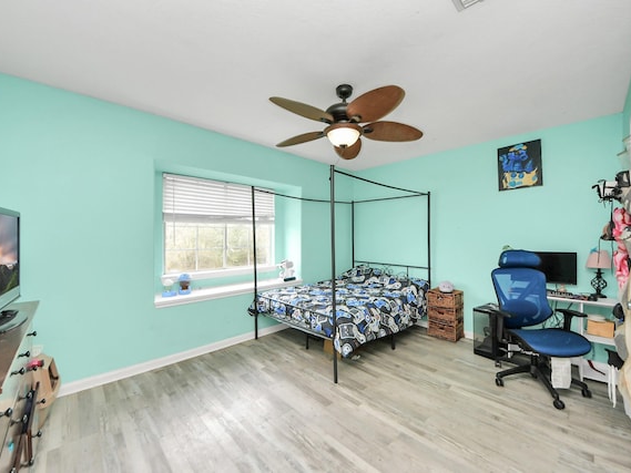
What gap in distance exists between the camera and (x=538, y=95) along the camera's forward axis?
7.59 ft

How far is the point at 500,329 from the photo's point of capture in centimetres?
237

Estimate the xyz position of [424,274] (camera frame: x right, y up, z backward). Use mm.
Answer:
(1638, -568, -4052)

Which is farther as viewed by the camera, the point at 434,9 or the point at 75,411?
the point at 75,411

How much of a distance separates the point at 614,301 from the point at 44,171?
16.8ft

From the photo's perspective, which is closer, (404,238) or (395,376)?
(395,376)

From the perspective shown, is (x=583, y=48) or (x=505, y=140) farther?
(x=505, y=140)

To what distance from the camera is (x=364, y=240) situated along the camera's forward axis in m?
4.83

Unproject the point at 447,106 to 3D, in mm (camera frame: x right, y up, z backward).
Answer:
(1246, 1222, -2534)

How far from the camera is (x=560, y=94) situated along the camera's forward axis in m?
2.29

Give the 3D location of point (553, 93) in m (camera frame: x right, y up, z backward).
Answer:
(2.03, 1.22, -2.27)

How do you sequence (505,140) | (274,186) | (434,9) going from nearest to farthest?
1. (434,9)
2. (505,140)
3. (274,186)

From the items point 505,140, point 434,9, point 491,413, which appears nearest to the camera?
point 434,9

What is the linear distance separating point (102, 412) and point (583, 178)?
4871 millimetres

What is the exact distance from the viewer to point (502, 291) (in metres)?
2.56

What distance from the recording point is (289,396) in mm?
2296

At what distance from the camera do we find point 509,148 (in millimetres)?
3224

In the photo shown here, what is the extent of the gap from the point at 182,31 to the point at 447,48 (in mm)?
1670

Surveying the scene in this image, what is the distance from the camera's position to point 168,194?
3300mm

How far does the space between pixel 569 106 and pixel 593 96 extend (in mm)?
192

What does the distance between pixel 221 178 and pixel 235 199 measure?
1.21 ft

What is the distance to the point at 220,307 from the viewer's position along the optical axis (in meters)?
3.31

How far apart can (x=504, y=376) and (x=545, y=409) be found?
37 cm
